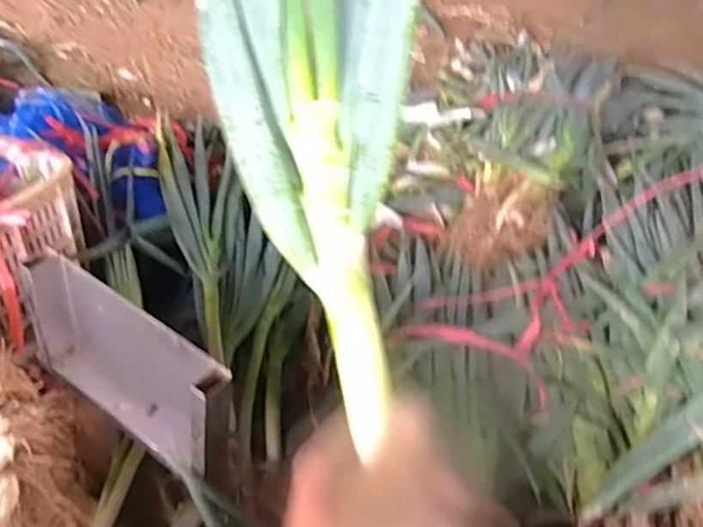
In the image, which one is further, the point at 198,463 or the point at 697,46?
the point at 697,46

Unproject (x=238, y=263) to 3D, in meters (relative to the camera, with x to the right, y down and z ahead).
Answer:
(-0.190, 0.001, 1.051)

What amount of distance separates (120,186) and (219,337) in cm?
29.5

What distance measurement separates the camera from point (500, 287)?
1.140 m

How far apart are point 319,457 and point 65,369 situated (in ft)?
1.930

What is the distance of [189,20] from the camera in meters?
0.968

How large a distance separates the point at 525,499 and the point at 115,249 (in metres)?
0.764

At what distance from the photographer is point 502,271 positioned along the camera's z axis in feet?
3.703

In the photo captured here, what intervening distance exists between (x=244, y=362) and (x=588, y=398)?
0.536 m

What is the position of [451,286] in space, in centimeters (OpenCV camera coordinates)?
(18.3, 4.2, 115.8)

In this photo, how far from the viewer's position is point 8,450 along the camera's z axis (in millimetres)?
643

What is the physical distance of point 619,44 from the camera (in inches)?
41.06

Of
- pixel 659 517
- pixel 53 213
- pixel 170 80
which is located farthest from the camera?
pixel 170 80

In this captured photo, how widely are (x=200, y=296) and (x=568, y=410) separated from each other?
24.03 inches

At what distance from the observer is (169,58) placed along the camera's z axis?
38.44 inches

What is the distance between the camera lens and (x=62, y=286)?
0.743 meters

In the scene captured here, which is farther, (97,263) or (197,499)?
(97,263)

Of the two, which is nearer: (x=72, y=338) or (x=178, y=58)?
(x=72, y=338)

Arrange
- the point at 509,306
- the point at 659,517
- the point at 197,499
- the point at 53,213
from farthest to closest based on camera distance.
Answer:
the point at 509,306 > the point at 53,213 > the point at 659,517 > the point at 197,499

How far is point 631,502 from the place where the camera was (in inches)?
31.33

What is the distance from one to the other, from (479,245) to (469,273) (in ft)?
0.176

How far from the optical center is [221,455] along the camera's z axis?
2.286 feet

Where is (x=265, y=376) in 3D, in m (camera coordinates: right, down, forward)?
(-0.137, 0.181, 1.001)
